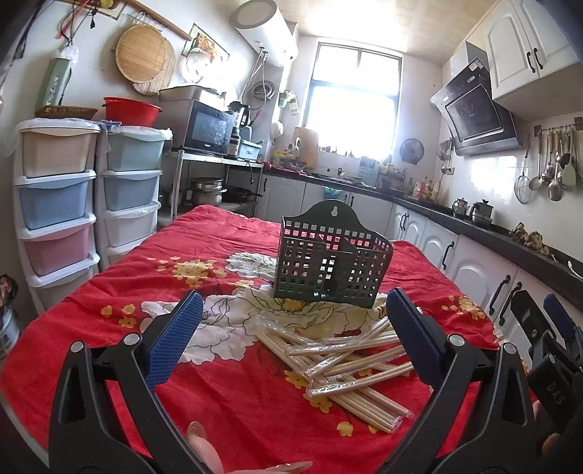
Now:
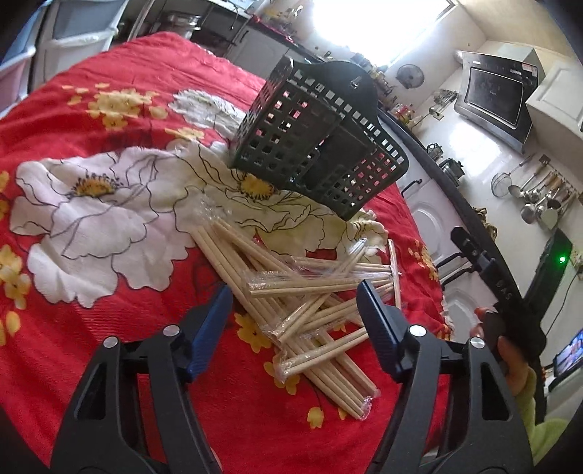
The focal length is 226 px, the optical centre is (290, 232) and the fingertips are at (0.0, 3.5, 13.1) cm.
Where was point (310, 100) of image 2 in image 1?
[305, 240]
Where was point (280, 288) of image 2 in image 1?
[309, 349]
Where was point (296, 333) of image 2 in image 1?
[323, 374]
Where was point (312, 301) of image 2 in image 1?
[335, 356]
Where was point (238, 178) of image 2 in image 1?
[280, 302]
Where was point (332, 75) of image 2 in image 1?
[316, 215]
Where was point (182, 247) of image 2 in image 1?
[250, 341]
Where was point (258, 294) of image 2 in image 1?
[292, 354]
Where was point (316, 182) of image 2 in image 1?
[335, 290]
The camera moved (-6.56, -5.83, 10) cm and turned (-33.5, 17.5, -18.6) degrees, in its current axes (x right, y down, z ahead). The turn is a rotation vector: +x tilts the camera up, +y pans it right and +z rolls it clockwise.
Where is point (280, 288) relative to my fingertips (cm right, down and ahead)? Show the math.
Same point in image 1: (309, 349)
Lens distortion: too large to triangulate
Depth ≈ 14.4 cm
Right of the camera = (x - centre x) · depth / focal length = (280 - 290) · 14.4 / 226 = -0.6 cm
Down from the camera = (y - centre y) · depth / focal length = (288 - 232) · 14.4 / 226 = 3.6 cm
From the fingertips = (right, down, depth) - fingertips = (-0.6, 3.6, 14.4) - (0.0, 3.5, 13.1) = (-0.6, 0.1, 1.3) cm
Between the fingers? maybe
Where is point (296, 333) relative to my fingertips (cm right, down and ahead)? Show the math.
Same point in image 1: (323, 374)
Lens distortion: too large to triangulate
Depth ≈ 13.8 cm
Right of the camera ≈ 0.3 cm
Down from the camera ≈ 6.7 cm
From the fingertips = (right, down, depth) - fingertips = (0.3, 6.7, 13.8) - (0.0, 3.5, 13.1) = (0.3, 3.2, 0.7) cm
Between the fingers? no
